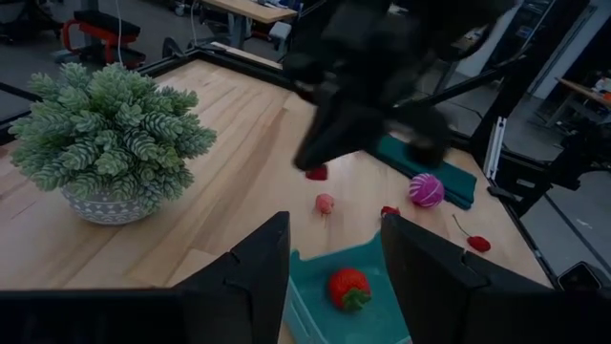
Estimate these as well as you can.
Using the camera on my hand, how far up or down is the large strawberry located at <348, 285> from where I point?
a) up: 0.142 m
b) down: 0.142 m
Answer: b) down: 0.142 m
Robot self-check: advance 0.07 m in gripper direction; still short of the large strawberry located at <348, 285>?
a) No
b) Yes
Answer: b) Yes
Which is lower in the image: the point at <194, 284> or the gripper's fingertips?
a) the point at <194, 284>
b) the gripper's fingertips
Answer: a) the point at <194, 284>
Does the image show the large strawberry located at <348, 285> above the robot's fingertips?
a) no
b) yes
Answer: a) no
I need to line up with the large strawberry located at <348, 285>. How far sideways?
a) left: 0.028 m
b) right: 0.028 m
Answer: b) right: 0.028 m
